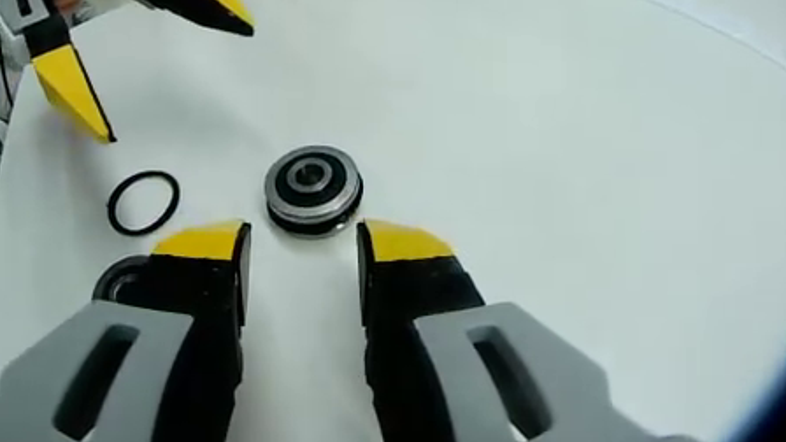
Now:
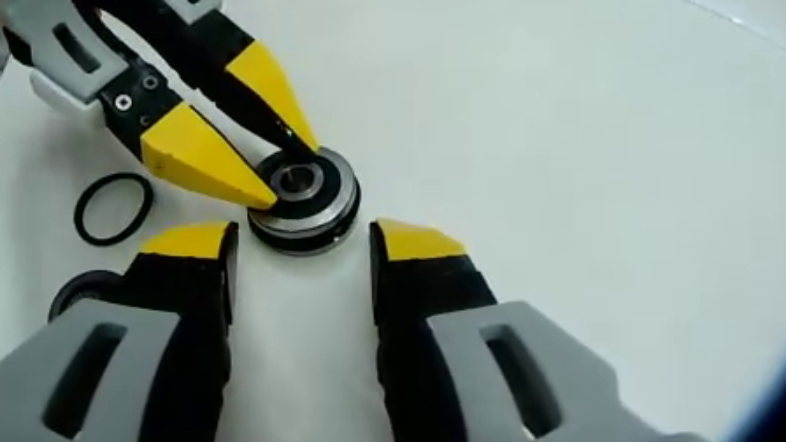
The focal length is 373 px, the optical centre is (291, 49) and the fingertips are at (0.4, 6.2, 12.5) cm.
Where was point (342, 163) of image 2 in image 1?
[348, 161]
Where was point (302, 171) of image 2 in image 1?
[314, 167]
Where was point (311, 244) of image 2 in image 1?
[321, 228]
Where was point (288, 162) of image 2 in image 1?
[302, 159]
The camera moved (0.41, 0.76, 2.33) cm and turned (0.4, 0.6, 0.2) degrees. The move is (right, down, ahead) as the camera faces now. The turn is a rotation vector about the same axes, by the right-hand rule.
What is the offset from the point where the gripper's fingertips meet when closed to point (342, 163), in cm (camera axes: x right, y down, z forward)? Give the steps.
Same point in image 1: (348, 161)
Lens distortion: small
Without the rotation = (348, 161) rotated by (-0.4, -0.6, -0.2) degrees = (345, 163)
Disparity in x = 345 - 342 = 3 px, too small to triangulate
Depth by eye ≈ 13.2 cm
Right of the camera ≈ 1.9 cm
Down from the camera ≈ 4.2 cm
Offset = (right, down, depth) - fingertips = (1.9, 4.2, 13.2) - (0.4, 6.2, 12.5) = (1.5, -2.0, 0.7) cm
Between the fingers? no
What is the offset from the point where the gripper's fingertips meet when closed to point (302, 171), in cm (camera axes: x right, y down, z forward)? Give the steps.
Same point in image 1: (314, 167)
Lens distortion: small
Without the rotation = (314, 167) rotated by (-0.4, -0.6, -0.2) degrees = (311, 170)
Disparity in x = 311 - 302 = 9 px, too small to triangulate
Depth by eye ≈ 13.1 cm
Right of the camera = (x - centre x) · depth / focal length = (302 - 291) · 13.1 / 373 = 0.4 cm
Down from the camera = (y - centre y) · depth / focal length = (171 - 49) · 13.1 / 373 = 4.3 cm
Offset = (right, down, depth) - fingertips = (0.4, 4.3, 13.1) - (0.4, 6.2, 12.5) = (0.0, -1.9, 0.6) cm
Between the fingers? maybe
